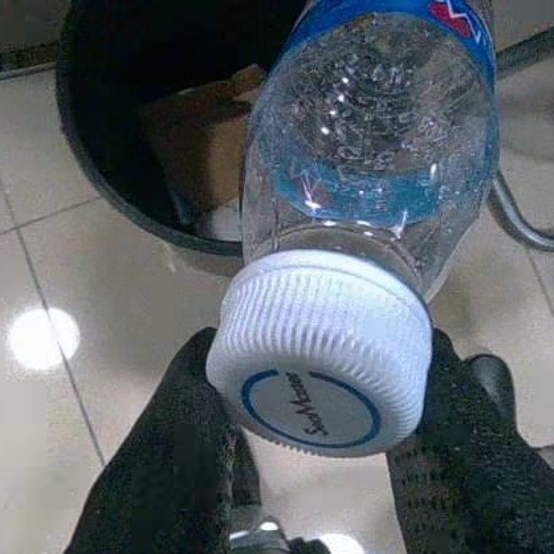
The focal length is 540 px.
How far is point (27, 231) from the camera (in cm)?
61.4
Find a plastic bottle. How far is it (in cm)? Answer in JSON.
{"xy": [369, 168], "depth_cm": 9.5}
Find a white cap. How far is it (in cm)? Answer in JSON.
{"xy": [321, 351], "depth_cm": 6.3}
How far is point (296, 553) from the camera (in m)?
0.28
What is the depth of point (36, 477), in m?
0.60
